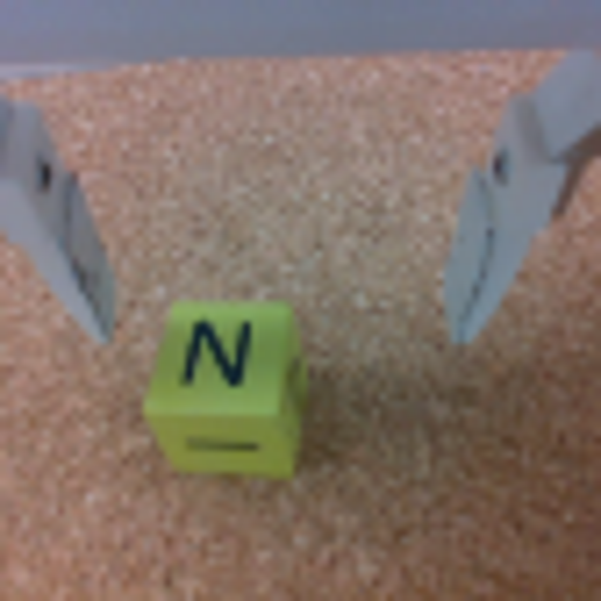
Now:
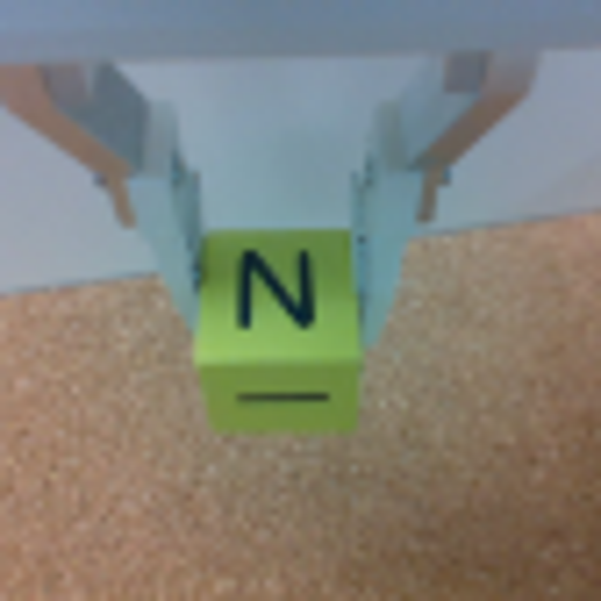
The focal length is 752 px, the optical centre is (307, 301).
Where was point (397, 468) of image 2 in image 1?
[436, 300]
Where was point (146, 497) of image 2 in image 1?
[63, 316]
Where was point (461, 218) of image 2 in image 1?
out of view
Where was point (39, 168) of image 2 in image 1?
out of view
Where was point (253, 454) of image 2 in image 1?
[224, 271]
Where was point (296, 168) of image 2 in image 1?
out of view
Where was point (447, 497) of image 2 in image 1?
[512, 344]
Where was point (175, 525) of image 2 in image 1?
[92, 355]
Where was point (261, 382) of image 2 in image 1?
moved
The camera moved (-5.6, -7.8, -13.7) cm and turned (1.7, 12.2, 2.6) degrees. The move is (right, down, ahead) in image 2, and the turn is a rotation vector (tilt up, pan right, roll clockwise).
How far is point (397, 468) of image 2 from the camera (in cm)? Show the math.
Match in image 1: (436, 300)
Lens distortion: small
Without the rotation = (436, 300) rotated by (-1.7, -12.2, -2.6) degrees = (275, 320)
Disparity in y = 320 - 468 = -148 px
Pixels from centre = 320 - 301 = 19 px
Depth = (focal length × move down - pixels from centre × move ahead) / disparity = (752 × (-7.8) - 19 × (-13.7)) / (-148) = (-5865.6 - (-260.3)) / (-148) = -5605.3 / (-148) = 37.9 cm
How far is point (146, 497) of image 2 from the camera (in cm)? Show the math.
Match in image 1: (63, 316)
Lens distortion: small
Without the rotation = (63, 316) rotated by (-1.7, -12.2, -2.6) degrees = (-129, 357)
Disparity in x = -129 - 146 = -275 px
Pixels from centre = -129 - 307 = -436 px
Depth = (focal length × move right - pixels from centre × move ahead) / disparity = (752 × (-5.6) - (-436) × (-13.7)) / (-275) = (-4211.2 - 5973.2) / (-275) = -10184.4 / (-275) = 37.0 cm
